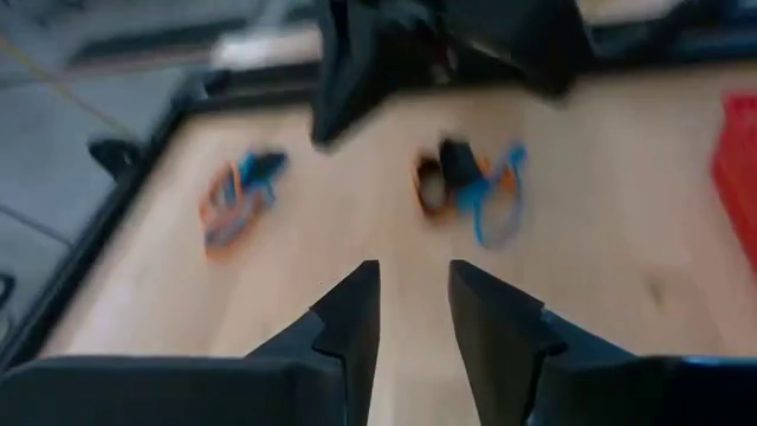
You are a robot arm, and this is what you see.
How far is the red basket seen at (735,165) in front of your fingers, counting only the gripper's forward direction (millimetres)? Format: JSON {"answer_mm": 150}
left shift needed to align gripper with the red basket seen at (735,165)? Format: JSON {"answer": false}
